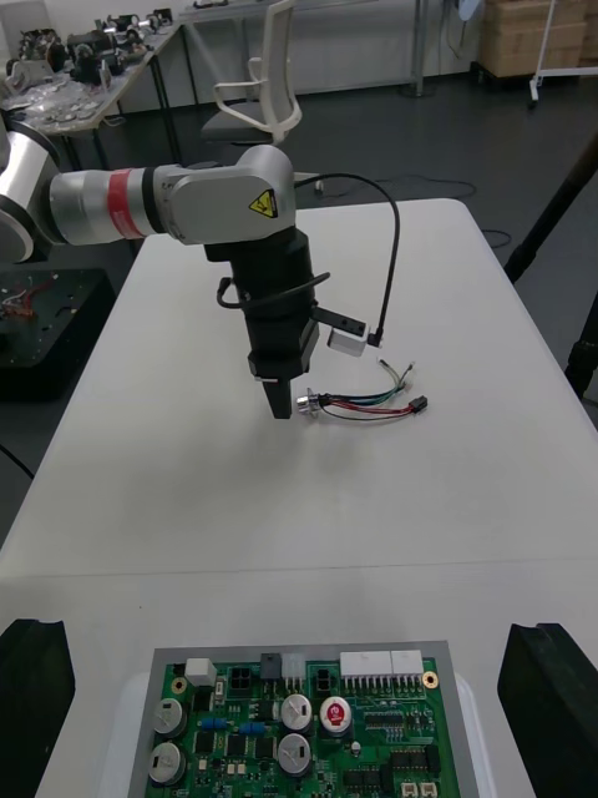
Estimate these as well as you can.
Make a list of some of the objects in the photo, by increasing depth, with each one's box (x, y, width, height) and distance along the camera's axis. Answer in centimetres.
black metal part: [498, 623, 100, 175], 8.1 cm
green circuit board: [146, 658, 314, 140], 27.5 cm
black metal part: [206, 227, 113, 192], 52.6 cm
black metal part: [311, 305, 55, 32], 53.7 cm
motor with colored wires: [298, 359, 129, 62], 66.3 cm
black metal part: [505, 132, 93, 151], 98.9 cm
black metal part: [0, 267, 115, 134], 178.6 cm
black metal part: [92, 128, 18, 43], 216.2 cm
white office chair: [202, 0, 99, 145], 252.5 cm
black metal part: [150, 56, 32, 107], 330.7 cm
black metal part: [62, 136, 20, 35], 367.6 cm
cardboard box: [481, 22, 106, 34], 384.1 cm
cardboard box: [478, 47, 103, 30], 395.2 cm

